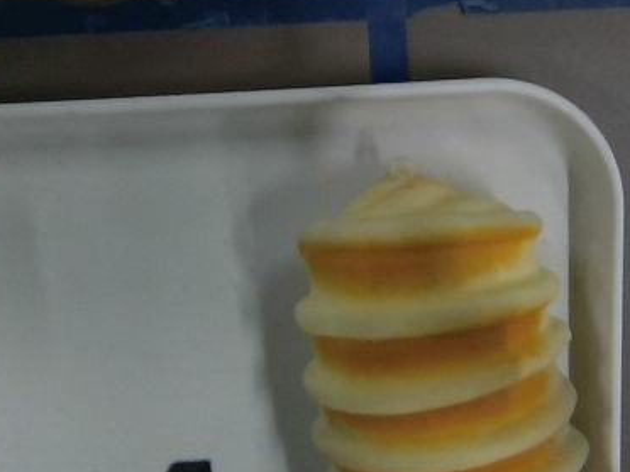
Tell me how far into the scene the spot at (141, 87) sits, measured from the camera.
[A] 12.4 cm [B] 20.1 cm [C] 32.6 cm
[B]
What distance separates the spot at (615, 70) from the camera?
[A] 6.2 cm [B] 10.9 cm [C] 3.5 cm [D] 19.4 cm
[D]
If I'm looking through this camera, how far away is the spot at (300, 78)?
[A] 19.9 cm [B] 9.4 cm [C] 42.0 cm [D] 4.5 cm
[A]
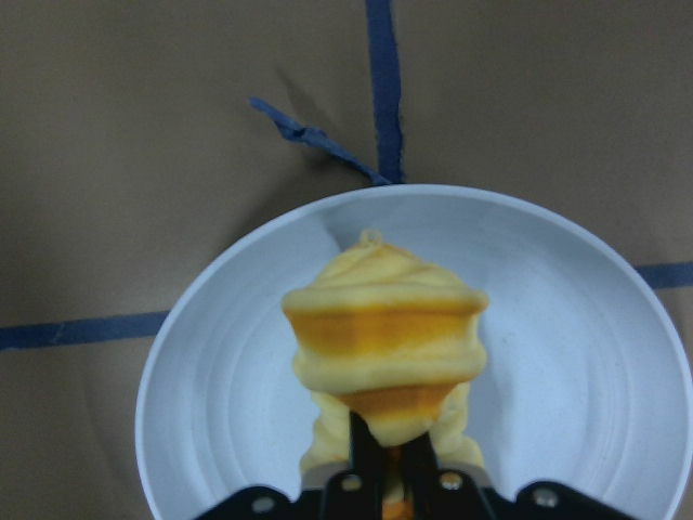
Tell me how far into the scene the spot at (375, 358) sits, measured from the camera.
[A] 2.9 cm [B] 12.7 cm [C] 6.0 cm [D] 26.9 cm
[B]
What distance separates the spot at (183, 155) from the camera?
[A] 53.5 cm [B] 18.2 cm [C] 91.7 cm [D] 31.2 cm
[B]
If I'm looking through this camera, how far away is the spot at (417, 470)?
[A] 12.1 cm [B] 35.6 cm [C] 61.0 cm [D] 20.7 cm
[A]
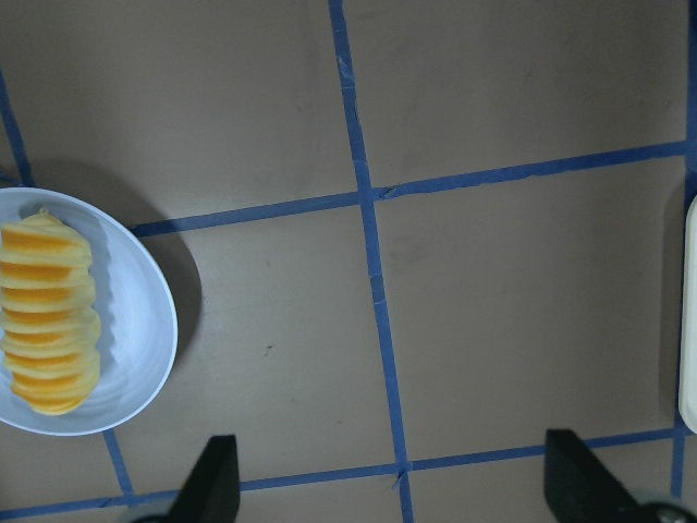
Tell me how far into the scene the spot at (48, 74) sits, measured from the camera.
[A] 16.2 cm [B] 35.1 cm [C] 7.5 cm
[B]
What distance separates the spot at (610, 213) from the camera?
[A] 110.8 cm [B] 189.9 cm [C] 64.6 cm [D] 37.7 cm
[D]
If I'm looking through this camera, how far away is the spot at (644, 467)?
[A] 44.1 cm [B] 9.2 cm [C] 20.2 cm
[A]
